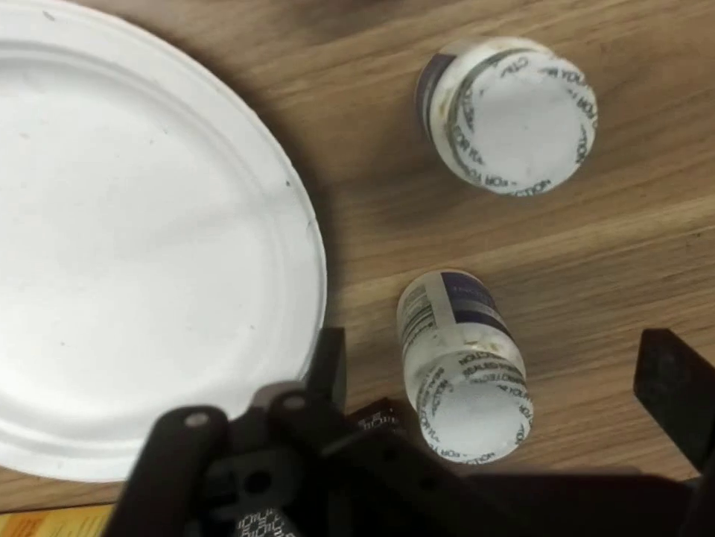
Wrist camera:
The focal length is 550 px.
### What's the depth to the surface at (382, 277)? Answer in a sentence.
Its depth is about 256 millimetres.

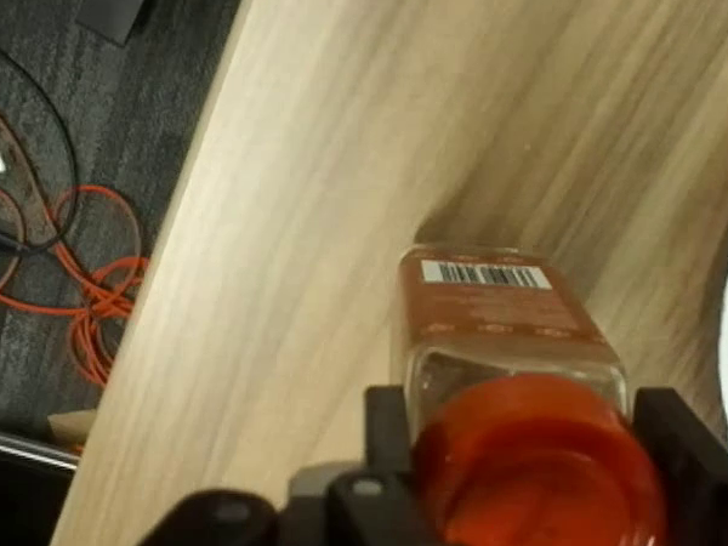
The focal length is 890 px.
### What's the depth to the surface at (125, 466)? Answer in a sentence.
Its depth is about 283 millimetres.

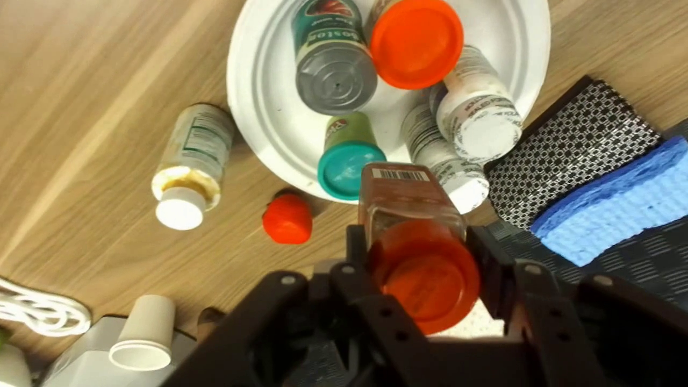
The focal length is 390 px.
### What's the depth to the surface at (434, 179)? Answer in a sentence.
Its depth is about 212 millimetres.

